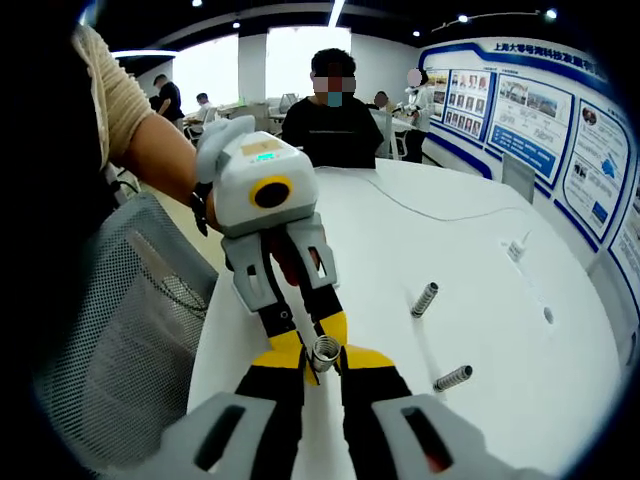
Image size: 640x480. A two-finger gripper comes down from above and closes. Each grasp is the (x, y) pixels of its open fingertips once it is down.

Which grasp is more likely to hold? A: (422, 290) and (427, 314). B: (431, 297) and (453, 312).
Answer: A

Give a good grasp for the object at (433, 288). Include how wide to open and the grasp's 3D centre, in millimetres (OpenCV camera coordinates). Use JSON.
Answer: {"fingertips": [[412, 292], [435, 308]], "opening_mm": 36, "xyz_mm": [122, 65, 229]}

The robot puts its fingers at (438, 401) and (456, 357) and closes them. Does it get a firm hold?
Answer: Yes

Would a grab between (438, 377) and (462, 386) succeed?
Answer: Yes

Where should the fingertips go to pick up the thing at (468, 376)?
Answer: [[445, 365], [456, 394]]

